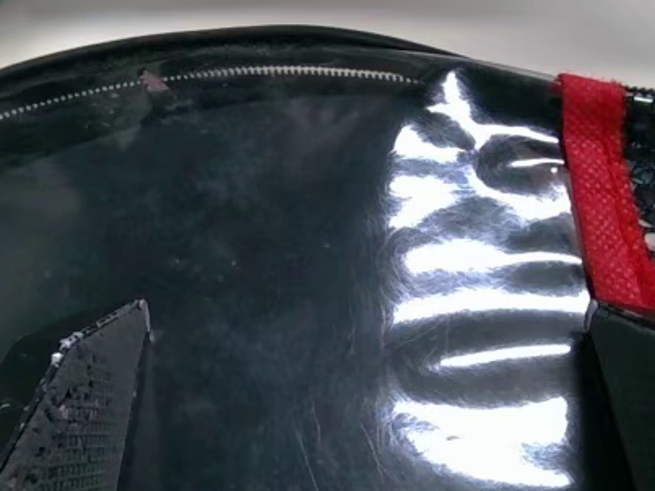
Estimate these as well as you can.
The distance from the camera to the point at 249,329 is 0.11 m.
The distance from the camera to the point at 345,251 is 0.11 m.
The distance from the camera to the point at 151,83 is 0.14 m.
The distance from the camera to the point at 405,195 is 0.12 m.
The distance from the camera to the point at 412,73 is 0.13 m.
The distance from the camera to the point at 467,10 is 0.19 m.
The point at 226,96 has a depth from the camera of 0.13 m.
